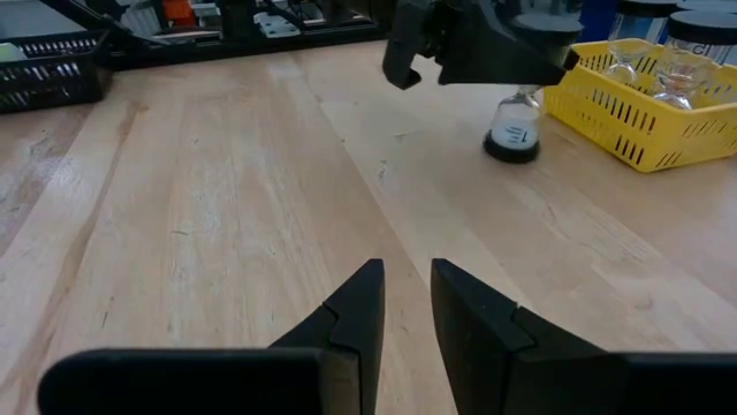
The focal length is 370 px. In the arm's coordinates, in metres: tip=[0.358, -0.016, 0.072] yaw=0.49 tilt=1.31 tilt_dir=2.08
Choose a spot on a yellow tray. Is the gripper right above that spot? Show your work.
Yellow tray: at (659, 137)
Going straight down, the gripper lands at: (408, 405)
Gap right in the image ≈ 0.189 m
Gap up in the image ≈ 0.161 m
Image right, in the arm's axes = (cos(yaw), sin(yaw)) = (cos(0.49), sin(0.49)) = (0.882, 0.471)
Image up, in the arm's axes = (-sin(yaw), cos(yaw)) = (-0.471, 0.882)
Move = gap right × image right + gap up × image up = 0.189 × (0.882, 0.471) + 0.161 × (-0.471, 0.882) = (0.091, 0.231) m
Target = tip + move = (0.358, -0.016) + (0.091, 0.231) = (0.449, 0.215) m
Length of the move = √(0.091² + 0.231²) = 0.248 m
Lined up (within 0.02 m)? 0.248 ≥ 0.02, so no
